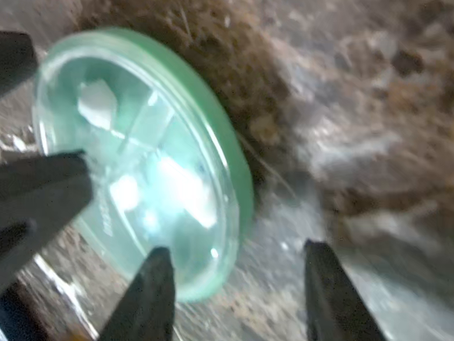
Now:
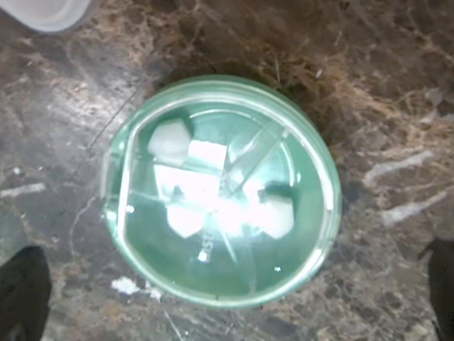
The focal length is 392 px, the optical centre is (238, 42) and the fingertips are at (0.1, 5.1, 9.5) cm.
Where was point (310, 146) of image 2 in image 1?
[180, 113]
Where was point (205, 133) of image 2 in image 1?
[125, 96]
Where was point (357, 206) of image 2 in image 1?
[309, 204]
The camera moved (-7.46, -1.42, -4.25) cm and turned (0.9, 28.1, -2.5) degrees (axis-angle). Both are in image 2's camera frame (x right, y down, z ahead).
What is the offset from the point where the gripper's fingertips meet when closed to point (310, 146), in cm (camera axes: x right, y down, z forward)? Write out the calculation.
Same point in image 1: (180, 113)
Lens distortion: small
Without the rotation = (180, 113) rotated by (-0.9, -28.1, 2.5) degrees = (-57, 129)
Parallax in x = -57 − 310 = -367 px
Pixels from centre = -57 − 238 = -295 px
Depth = (focal length × move right − pixels from centre × move ahead) / parallax = (392 × (-7.46) − (-295) × (-4.25)) / (-367) = (-2924.32 − 1253.75) / (-367) = -4178.07 / (-367) = 11.4 cm
Right of the camera ≈ 2.1 cm
Down from the camera ≈ 2.8 cm
From the fingertips = (right, down, depth) − fingertips = (2.1, 2.8, 11.4) − (0.1, 5.1, 9.5) = (2.0, -2.3, 1.9) cm
Between the fingers? no
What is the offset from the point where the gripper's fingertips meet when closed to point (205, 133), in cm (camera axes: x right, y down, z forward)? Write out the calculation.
Same point in image 1: (125, 96)
Lens distortion: small
Without the rotation = (125, 96) rotated by (-0.9, -28.1, 2.5) degrees = (-147, 110)
Parallax in x = -147 − 205 = -352 px
Pixels from centre = -147 − 238 = -385 px
Depth = (focal length × move right − pixels from centre × move ahead) / parallax = (392 × (-7.46) − (-385) × (-4.25)) / (-352) = (-2924.32 − 1636.25) / (-352) = -4560.57 / (-352) = 13.0 cm
Right of the camera ≈ -1.1 cm
Down from the camera ≈ 2.8 cm
From the fingertips = (right, down, depth) − fingertips = (-1.1, 2.8, 13.0) − (0.1, 5.1, 9.5) = (-1.2, -2.3, 3.5) cm
Between the fingers? no
